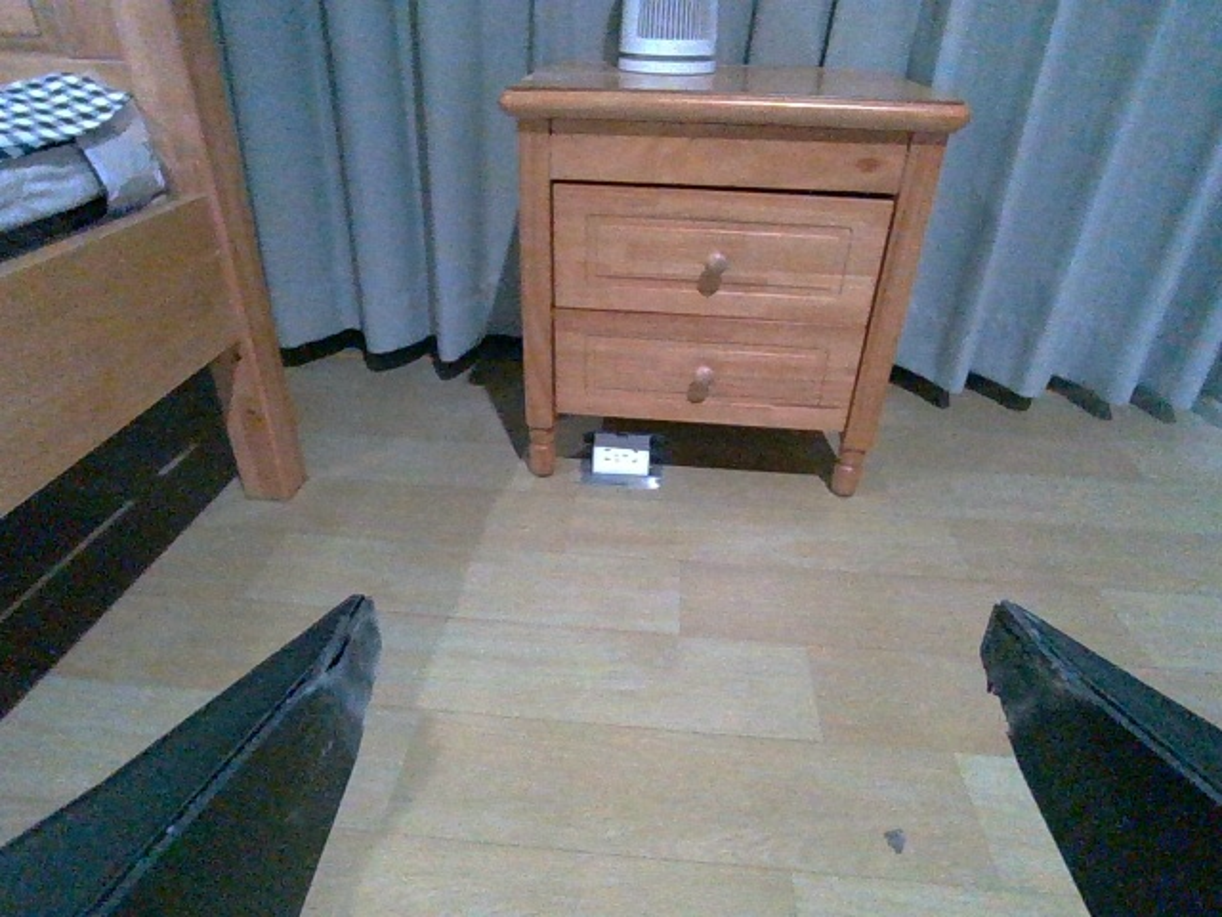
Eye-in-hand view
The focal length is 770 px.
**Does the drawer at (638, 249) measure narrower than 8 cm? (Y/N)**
N

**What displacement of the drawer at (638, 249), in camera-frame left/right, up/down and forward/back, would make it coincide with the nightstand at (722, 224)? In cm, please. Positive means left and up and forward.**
(-9.3, 2.3, -1.9)

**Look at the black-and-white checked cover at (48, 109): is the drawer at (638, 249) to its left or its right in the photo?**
right

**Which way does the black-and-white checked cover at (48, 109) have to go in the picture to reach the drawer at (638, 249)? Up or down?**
down

